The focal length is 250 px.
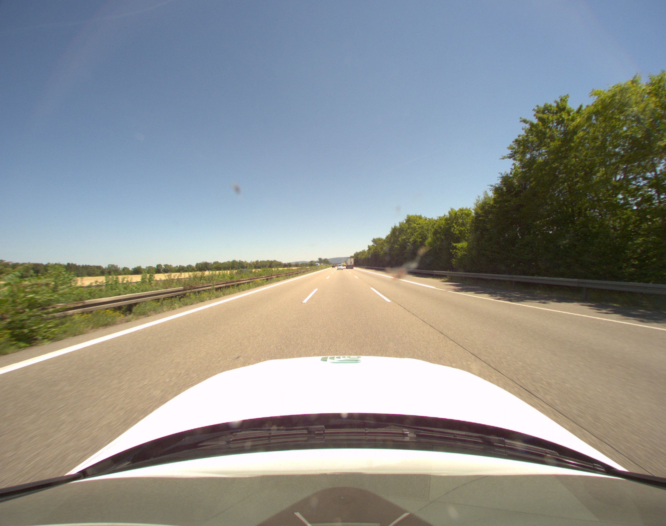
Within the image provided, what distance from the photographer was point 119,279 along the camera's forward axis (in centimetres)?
920

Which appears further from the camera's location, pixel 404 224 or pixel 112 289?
pixel 404 224

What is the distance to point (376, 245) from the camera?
246 feet

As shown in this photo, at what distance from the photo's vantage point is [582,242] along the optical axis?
12.1 metres

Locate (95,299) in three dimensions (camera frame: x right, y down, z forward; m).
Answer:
(-6.92, 1.07, 7.11)

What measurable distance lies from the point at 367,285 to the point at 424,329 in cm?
1203

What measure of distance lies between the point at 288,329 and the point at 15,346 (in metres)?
5.08

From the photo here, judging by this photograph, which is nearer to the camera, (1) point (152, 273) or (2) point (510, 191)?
(1) point (152, 273)

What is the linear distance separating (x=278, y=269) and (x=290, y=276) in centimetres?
181

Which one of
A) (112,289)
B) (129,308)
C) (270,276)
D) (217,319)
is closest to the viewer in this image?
(217,319)

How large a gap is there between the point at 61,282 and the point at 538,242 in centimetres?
2027

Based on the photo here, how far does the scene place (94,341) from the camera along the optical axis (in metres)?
5.16

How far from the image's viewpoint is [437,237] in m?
28.7

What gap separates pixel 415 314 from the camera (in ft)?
24.3

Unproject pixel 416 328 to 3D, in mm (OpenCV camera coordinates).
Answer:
(1814, 1523, 5708)

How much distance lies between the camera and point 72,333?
18.9 feet

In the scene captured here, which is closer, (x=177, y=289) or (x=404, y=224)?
(x=177, y=289)

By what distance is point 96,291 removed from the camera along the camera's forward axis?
7855mm

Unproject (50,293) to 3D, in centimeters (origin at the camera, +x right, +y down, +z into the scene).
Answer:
(-620, 68, 538)

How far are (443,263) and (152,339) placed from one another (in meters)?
26.7

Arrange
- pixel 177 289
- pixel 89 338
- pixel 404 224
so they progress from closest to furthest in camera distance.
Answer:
1. pixel 89 338
2. pixel 177 289
3. pixel 404 224

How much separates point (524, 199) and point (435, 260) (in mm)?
16561

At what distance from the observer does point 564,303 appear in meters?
8.96
